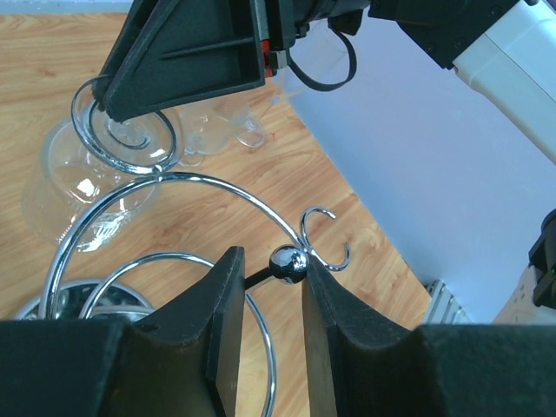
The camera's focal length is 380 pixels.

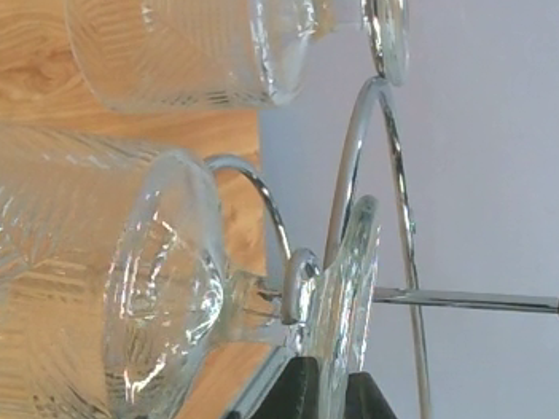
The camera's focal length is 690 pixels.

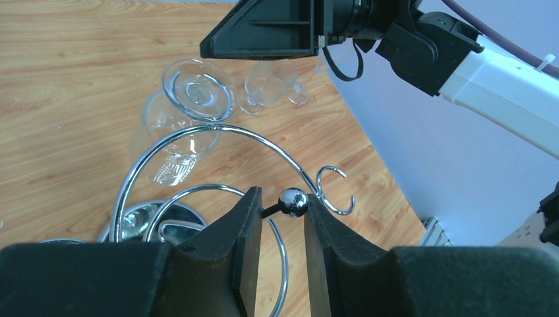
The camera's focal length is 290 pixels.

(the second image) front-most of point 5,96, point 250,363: point 5,96
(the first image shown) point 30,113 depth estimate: 16.2 inches
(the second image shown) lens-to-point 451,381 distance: 36.2 inches
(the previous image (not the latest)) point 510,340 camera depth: 34.6 inches
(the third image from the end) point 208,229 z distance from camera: 19.2 inches
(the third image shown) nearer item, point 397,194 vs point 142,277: point 142,277
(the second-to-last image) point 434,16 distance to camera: 32.5 inches
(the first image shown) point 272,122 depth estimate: 26.6 inches
